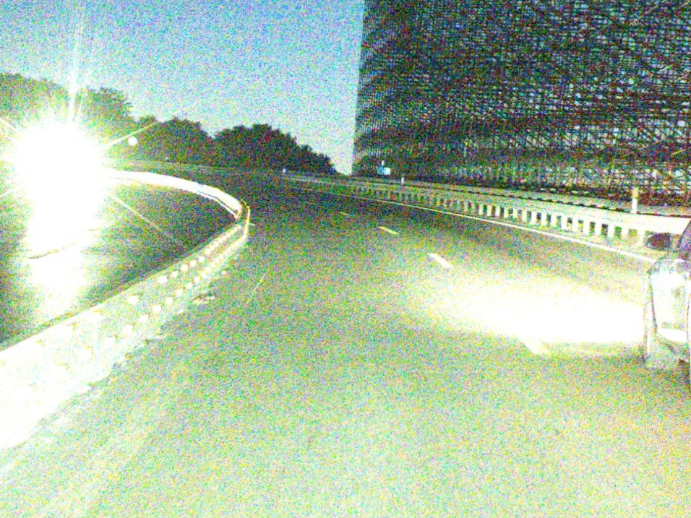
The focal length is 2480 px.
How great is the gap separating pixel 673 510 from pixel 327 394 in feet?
18.6

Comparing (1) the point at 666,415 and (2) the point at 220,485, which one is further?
(1) the point at 666,415

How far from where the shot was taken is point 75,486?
12187mm

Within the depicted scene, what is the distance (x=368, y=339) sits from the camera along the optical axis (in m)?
22.2

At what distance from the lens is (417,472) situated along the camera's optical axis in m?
12.8

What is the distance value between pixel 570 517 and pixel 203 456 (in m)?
2.98

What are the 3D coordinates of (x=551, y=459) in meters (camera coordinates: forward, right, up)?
(13.33, 1.11, -1.08)

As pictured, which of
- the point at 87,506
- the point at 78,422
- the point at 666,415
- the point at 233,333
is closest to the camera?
the point at 87,506

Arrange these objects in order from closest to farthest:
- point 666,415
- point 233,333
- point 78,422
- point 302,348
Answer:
point 78,422, point 666,415, point 302,348, point 233,333

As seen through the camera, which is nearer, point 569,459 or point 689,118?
point 569,459

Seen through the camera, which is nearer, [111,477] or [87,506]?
[87,506]

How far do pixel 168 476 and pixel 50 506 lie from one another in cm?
115

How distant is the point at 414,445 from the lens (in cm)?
1401

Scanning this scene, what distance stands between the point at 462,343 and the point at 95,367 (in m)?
5.89

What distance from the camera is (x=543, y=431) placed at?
1485 cm

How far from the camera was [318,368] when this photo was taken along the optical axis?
761 inches

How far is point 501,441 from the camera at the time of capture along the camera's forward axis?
14256 millimetres

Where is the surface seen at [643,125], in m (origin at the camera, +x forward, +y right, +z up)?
(75.16, 9.10, 4.04)

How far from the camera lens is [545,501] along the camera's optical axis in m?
11.7

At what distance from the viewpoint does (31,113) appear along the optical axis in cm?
8027

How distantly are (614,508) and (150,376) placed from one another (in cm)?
710

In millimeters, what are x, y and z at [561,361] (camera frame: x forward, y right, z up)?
(20159, 1757, -830)

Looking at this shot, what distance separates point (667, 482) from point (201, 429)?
3.31 metres
